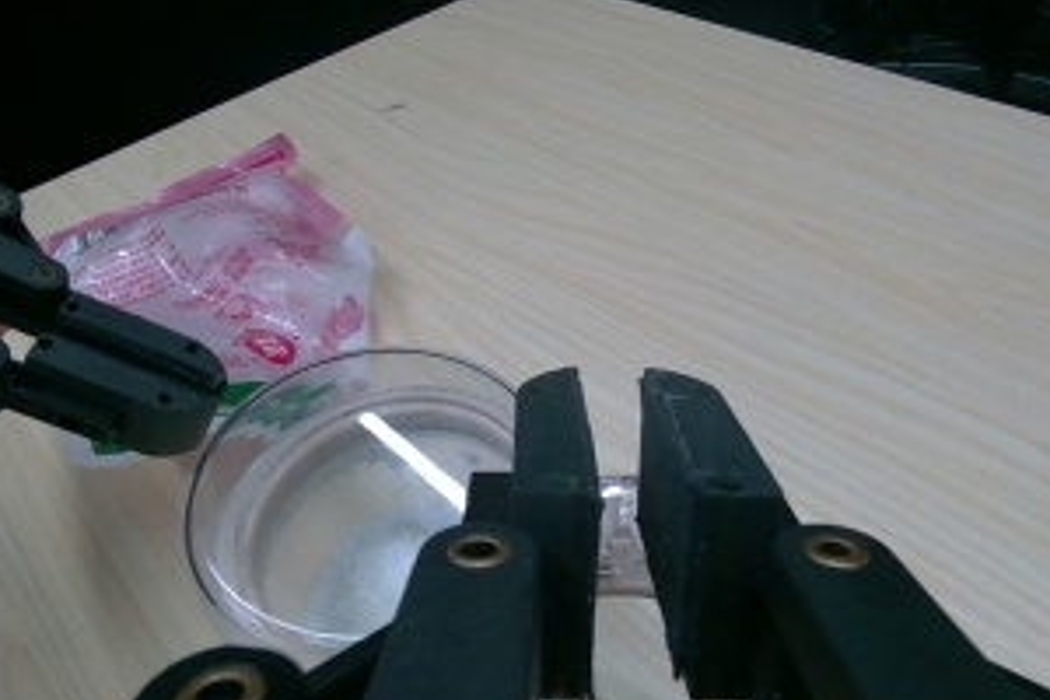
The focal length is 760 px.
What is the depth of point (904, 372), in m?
0.301
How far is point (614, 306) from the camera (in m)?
0.345
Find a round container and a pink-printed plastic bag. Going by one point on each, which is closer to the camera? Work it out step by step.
Round container: pixel (337, 463), depth ≈ 18.8 cm
Pink-printed plastic bag: pixel (232, 257), depth ≈ 32.4 cm
Compare the depths: 18.8 < 32.4
Closer to the camera: round container
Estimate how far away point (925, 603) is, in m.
0.063
